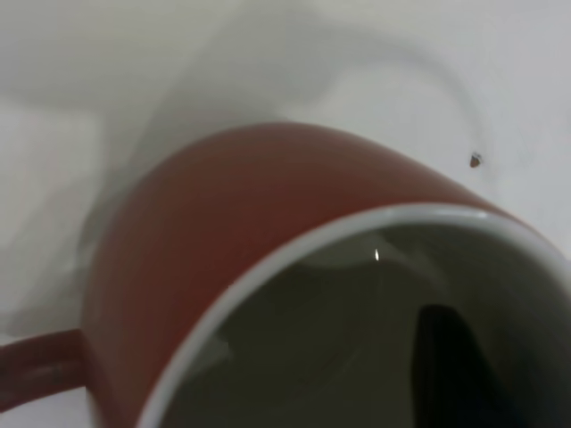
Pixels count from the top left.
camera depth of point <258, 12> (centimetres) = 16.5
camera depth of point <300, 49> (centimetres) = 17.1
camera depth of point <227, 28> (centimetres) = 16.3
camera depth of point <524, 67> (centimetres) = 19.8
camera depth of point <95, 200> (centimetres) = 15.9
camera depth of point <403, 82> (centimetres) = 18.4
